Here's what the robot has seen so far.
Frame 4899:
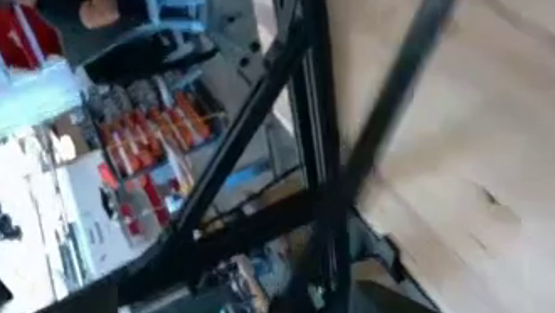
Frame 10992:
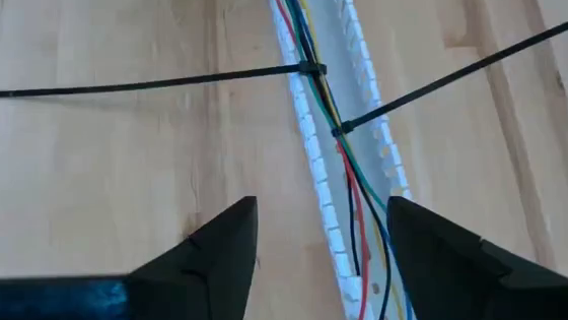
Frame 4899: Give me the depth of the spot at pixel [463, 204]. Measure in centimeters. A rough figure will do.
42

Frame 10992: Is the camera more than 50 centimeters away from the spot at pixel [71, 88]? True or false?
false

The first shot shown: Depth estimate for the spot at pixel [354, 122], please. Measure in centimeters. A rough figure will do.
53

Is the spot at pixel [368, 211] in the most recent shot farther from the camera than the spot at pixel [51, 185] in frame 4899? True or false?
false

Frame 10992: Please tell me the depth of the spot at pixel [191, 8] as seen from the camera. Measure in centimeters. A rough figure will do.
26

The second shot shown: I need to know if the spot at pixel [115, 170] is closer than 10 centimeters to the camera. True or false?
false

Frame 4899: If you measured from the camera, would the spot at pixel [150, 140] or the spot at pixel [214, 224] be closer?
spot at pixel [214, 224]

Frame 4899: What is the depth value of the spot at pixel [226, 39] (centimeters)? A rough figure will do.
368

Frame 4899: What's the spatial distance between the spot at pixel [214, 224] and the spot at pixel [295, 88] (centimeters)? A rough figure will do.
18

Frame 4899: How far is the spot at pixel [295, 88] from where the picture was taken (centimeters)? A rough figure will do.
58

